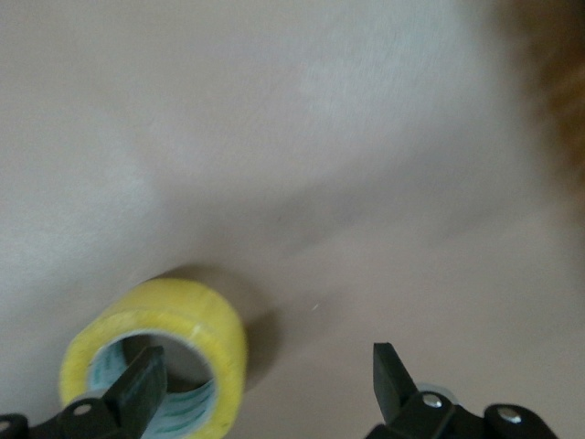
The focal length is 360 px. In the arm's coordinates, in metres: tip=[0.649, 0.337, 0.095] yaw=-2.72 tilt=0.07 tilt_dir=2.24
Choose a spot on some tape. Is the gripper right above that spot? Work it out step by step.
Tape: at (222, 352)
Going straight down, the gripper lands at: (276, 280)
Gap right in the image ≈ -0.031 m
Gap up in the image ≈ -0.027 m
Image right, in the arm's axes = (cos(yaw), sin(yaw)) = (cos(-2.72), sin(-2.72)) = (-0.912, -0.409)
Image up, in the arm's axes = (-sin(yaw), cos(yaw)) = (0.409, -0.912)
Move = gap right × image right + gap up × image up = -0.031 × (-0.912, -0.409) + (-0.027) × (0.409, -0.912) = (0.017, 0.037) m
Goal = tip + move = (0.649, 0.337) + (0.017, 0.037) = (0.666, 0.374) m
Distance to move = √(0.017² + 0.037²) = 0.041 m
Lined up (within 0.02 m)? 0.041 ≥ 0.02, so no
